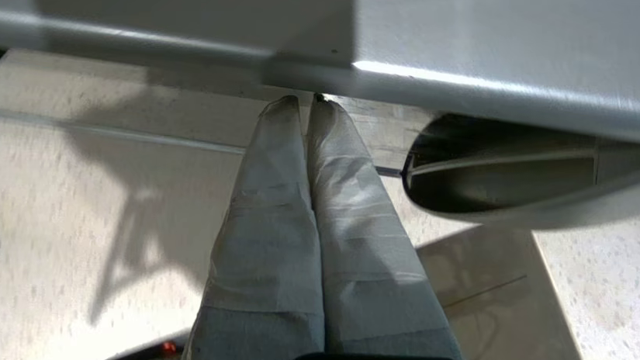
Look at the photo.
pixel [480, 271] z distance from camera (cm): 40.3
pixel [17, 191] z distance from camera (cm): 35.9
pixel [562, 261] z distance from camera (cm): 40.6
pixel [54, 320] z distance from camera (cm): 36.2
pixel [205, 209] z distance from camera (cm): 37.5
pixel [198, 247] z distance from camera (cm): 37.4
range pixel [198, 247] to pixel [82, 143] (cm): 12.1
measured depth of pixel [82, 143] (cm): 36.4
